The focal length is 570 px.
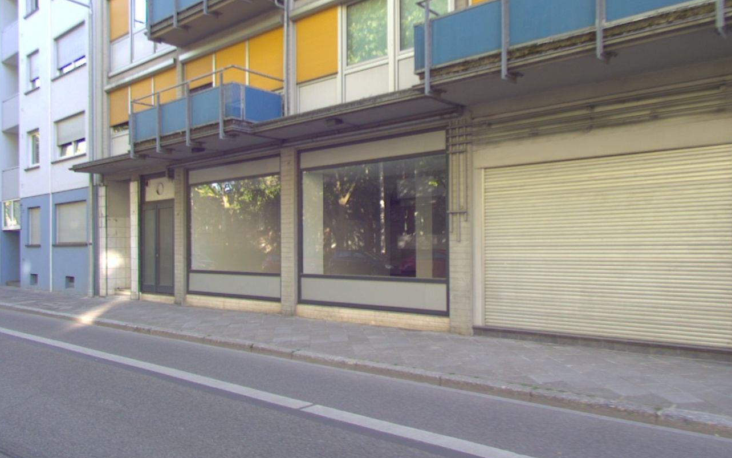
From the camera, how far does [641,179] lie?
7.65m

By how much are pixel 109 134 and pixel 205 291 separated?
21.3 ft

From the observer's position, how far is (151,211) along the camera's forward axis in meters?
15.2

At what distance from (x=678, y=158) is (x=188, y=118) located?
8.70m

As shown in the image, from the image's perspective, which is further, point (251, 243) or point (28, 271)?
point (28, 271)

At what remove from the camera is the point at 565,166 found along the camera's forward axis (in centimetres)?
829

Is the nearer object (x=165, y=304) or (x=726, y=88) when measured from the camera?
(x=726, y=88)

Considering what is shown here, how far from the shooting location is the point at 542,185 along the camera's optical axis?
8.47 m

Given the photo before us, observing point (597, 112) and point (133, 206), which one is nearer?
point (597, 112)

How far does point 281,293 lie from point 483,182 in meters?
4.86

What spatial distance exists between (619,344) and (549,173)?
248 centimetres

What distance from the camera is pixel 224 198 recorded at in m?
15.1

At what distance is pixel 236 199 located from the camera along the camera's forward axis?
15.3m

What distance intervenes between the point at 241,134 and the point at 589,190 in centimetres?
635

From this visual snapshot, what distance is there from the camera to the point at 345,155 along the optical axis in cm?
1085

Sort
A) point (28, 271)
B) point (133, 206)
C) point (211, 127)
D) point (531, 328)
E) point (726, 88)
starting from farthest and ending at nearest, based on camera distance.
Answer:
point (28, 271)
point (133, 206)
point (211, 127)
point (531, 328)
point (726, 88)

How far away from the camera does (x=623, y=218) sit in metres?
7.81

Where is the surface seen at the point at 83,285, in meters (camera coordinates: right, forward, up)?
(-8.87, 17.34, -1.71)

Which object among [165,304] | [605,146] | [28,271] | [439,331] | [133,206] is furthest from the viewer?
[28,271]

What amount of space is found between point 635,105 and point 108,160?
1434 centimetres

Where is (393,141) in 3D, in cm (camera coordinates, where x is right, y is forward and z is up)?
(47, 1017, 151)

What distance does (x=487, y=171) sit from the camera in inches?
356

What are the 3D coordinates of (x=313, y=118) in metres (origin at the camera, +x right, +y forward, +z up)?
(-0.92, 9.88, 1.85)
